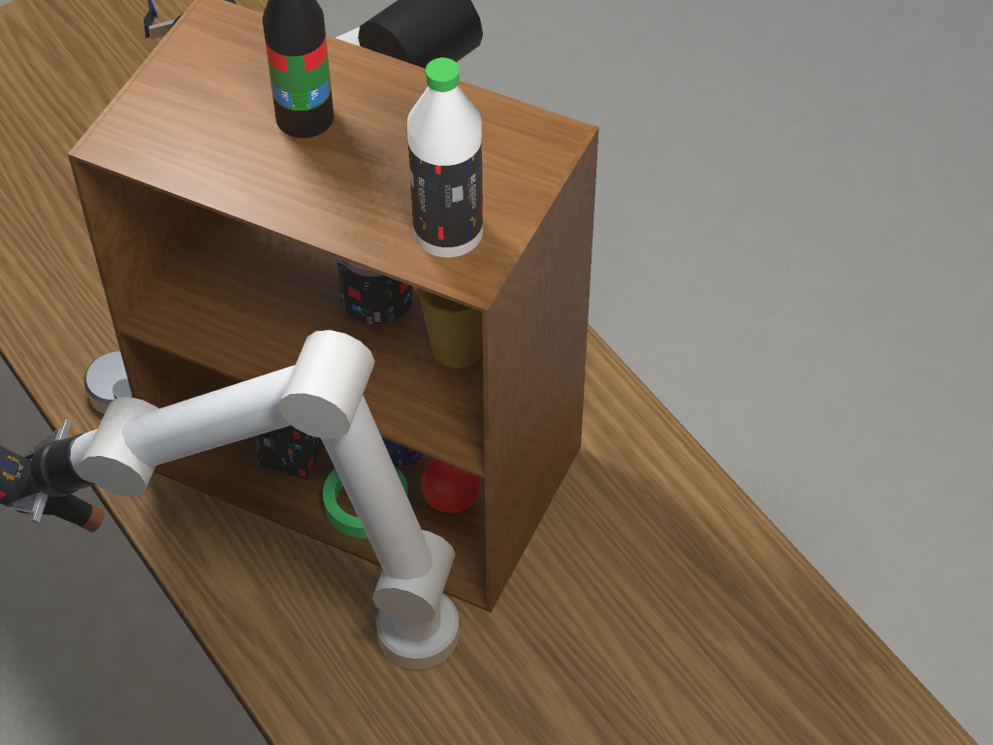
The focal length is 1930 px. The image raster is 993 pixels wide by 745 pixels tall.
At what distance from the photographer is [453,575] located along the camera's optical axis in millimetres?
2331

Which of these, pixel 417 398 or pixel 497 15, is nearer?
pixel 417 398

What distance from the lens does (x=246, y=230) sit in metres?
2.278

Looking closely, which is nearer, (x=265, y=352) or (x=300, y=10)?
(x=300, y=10)

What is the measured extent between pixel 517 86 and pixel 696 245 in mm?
552

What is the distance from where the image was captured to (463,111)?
5.724 feet

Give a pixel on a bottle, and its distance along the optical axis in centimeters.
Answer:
(25, 486), 223.6 centimeters

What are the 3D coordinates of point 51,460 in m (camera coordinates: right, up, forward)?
(-0.496, -0.098, 2.151)

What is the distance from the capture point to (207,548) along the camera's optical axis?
2362 millimetres

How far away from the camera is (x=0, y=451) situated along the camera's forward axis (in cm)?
222.5

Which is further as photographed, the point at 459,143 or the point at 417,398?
the point at 417,398

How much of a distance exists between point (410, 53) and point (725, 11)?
1956 millimetres

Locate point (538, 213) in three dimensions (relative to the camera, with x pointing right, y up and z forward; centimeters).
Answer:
(4.2, 15.7, 190.9)

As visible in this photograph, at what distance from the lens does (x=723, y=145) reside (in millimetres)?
3893

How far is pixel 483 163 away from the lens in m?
1.949

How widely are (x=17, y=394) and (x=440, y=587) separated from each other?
1.606 m

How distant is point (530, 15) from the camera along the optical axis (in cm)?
411.9

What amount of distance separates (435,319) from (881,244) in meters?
1.854
